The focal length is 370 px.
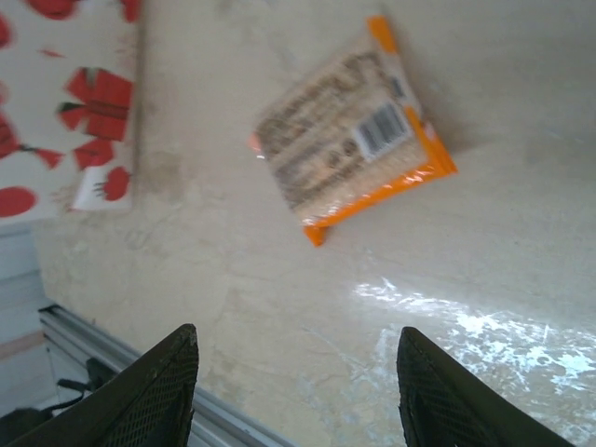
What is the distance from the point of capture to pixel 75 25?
22.7 cm

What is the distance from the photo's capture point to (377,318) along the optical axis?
199 mm

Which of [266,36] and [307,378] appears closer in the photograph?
[266,36]

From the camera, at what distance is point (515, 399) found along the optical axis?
0.162 metres

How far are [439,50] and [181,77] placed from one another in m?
0.182

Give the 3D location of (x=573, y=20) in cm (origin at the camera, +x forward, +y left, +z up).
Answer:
(12.4, -9.4, 6.8)

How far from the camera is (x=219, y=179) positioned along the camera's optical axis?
258 mm

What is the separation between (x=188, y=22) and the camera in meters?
0.244

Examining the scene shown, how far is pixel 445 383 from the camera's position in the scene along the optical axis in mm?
69

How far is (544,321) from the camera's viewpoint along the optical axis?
0.148 meters

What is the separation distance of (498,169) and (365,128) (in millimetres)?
57

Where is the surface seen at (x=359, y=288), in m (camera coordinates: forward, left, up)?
(0.202, -0.035, -0.037)

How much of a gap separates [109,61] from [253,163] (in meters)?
0.128

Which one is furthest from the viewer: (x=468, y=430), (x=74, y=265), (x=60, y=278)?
(x=60, y=278)

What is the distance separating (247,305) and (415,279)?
0.438ft

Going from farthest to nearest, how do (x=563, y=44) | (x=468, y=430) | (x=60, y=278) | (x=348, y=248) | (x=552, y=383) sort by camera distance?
1. (x=60, y=278)
2. (x=348, y=248)
3. (x=552, y=383)
4. (x=563, y=44)
5. (x=468, y=430)

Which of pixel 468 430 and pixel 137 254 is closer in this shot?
pixel 468 430

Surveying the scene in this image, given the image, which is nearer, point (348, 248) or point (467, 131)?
point (467, 131)

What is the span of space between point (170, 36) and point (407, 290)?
0.232 m

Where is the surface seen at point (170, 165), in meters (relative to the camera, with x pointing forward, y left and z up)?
(0.292, 0.100, 0.045)

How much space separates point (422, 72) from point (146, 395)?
6.12 inches

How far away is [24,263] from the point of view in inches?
24.85

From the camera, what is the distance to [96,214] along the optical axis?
40.2 centimetres
